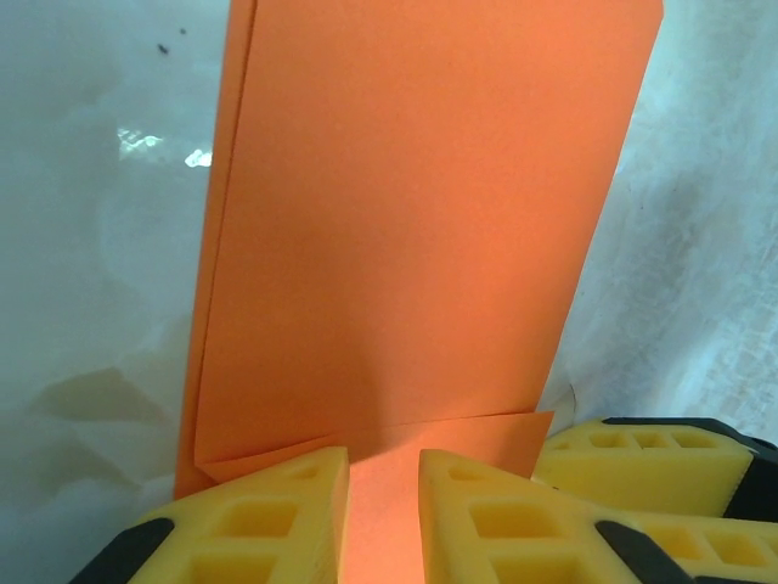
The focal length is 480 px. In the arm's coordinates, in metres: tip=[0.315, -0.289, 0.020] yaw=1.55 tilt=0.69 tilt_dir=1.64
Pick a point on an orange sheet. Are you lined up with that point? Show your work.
Orange sheet: at (417, 151)
Going straight down, the gripper lands at: (371, 458)
Error right in the image ~ 0.010 m
Error up in the image ~ 0.058 m
Image right, in the arm's axes = (cos(yaw), sin(yaw)) = (cos(1.55), sin(1.55)) = (0.021, 1.000)
Image up, in the arm's axes = (-sin(yaw), cos(yaw)) = (-1.000, 0.021)
Move = error right * image right + error up * image up = 0.010 * (0.021, 1.000) + 0.058 * (-1.000, 0.021) = (-0.058, 0.011) m
Target = tip + move = (0.315, -0.289) + (-0.058, 0.011) = (0.257, -0.278) m
Distance to move = sqrt((-0.058)**2 + 0.011**2) = 0.059 m
Lined up (within 0.02 m)? 0.059 >= 0.02, so no
